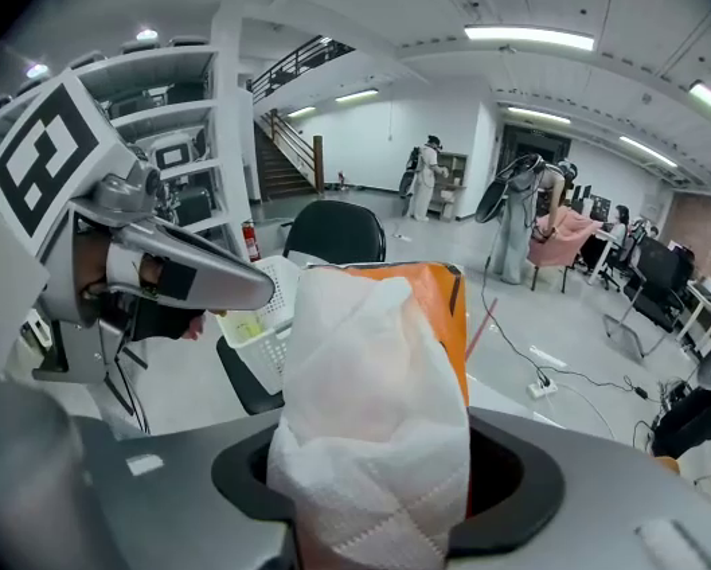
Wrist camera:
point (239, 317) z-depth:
65 cm
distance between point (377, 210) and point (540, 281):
277 cm
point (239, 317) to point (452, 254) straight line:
224 cm
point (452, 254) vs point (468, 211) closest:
point (452, 254)
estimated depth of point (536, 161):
115 cm
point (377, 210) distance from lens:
353 cm
